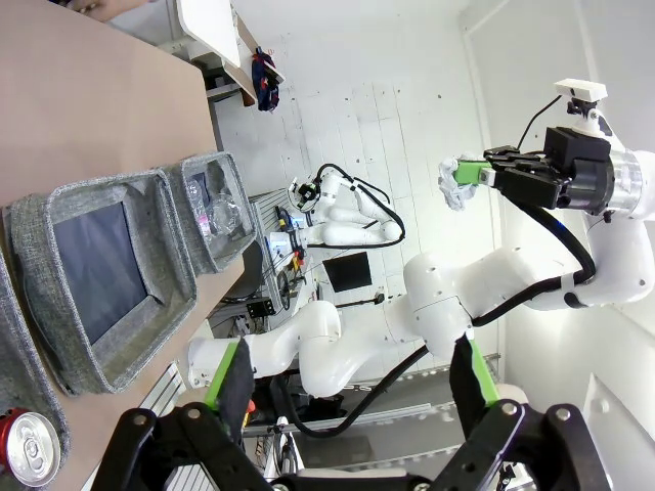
Q: Let me know the depth of pixel [632, 157].
A: 31.1 cm
Q: How far from pixel [398, 192] is pixel [632, 157]?
A: 311.6 cm
Q: What's the distance from my viewpoint to pixel [146, 436]?
A: 8.7 cm
Q: Depth estimate for pixel [402, 419], please.
A: 336.3 cm
Q: Find the depth of pixel [585, 474].
A: 6.6 cm
Q: distance pixel [146, 436] and pixel [402, 419]
A: 372.6 cm
Q: the depth at pixel [28, 181]?
A: 31.8 cm
Q: i need the depth for pixel [448, 27]
A: 291.5 cm
